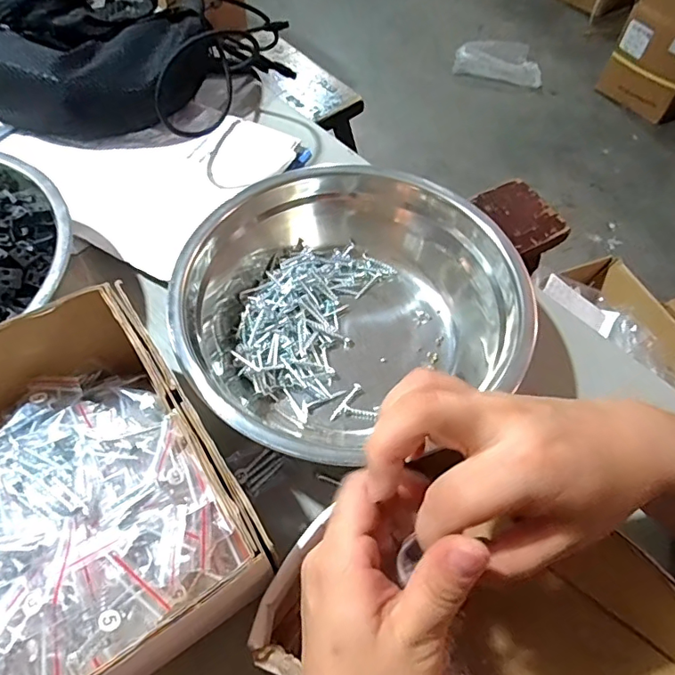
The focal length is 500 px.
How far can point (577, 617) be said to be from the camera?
1.017 ft

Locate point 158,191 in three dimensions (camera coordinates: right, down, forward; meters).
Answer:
(-0.175, -0.143, 0.490)

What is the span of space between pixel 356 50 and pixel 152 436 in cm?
203.4

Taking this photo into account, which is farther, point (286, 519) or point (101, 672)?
point (286, 519)

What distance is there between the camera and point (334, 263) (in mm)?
445

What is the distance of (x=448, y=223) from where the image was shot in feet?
1.345

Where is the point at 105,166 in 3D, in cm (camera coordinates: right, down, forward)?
(-23.2, -17.1, 50.2)

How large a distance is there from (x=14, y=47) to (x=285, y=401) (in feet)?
1.488

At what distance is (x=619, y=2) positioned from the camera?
2.091m

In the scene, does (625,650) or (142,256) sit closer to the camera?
(625,650)

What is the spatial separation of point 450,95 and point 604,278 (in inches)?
51.68

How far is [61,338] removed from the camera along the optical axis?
323 millimetres

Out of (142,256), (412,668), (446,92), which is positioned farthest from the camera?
(446,92)

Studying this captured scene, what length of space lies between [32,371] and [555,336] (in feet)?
1.294

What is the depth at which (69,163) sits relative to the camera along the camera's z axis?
19.58 inches

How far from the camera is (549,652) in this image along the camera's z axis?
0.301 m

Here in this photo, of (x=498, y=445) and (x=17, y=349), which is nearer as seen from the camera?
(x=498, y=445)

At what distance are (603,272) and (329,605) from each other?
80.4cm

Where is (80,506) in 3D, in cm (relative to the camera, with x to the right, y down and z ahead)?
(-13.6, 8.9, 26.6)

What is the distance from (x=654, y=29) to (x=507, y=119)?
1.805 ft

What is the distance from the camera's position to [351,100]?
3.535ft

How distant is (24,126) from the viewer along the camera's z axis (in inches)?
20.28

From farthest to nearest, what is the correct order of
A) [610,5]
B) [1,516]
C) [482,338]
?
[610,5] > [482,338] > [1,516]
